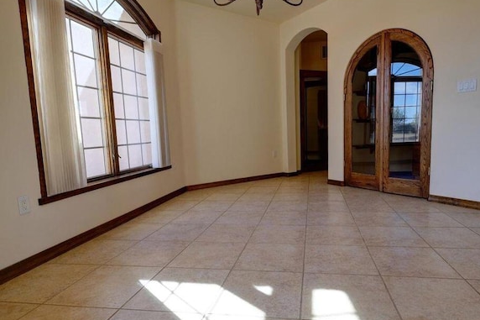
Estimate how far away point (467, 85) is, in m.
3.247
